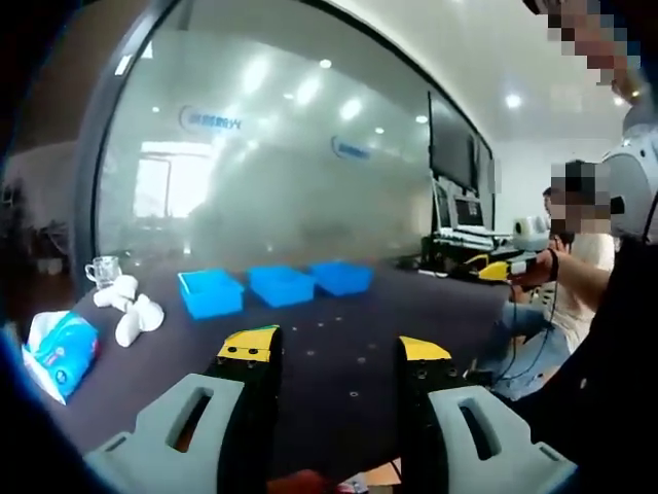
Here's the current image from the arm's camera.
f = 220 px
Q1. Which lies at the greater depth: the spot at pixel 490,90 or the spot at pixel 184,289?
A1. spot at pixel 490,90

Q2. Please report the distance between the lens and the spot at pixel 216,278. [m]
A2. 0.479

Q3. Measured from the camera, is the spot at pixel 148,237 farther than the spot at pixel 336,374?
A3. yes

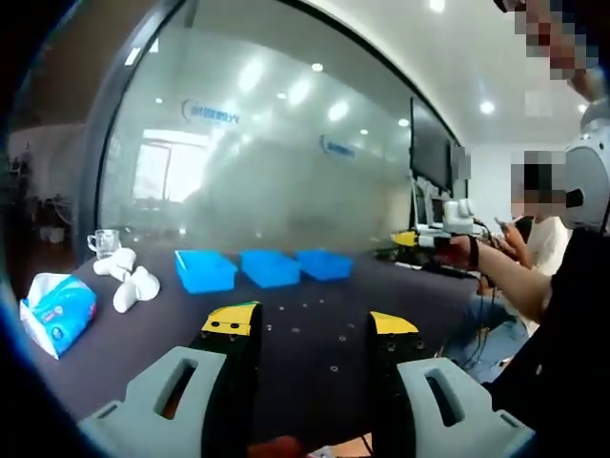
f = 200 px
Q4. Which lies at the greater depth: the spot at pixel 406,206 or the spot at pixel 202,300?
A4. spot at pixel 406,206

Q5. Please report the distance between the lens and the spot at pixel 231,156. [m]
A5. 0.705

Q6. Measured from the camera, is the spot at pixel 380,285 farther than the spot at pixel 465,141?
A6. no

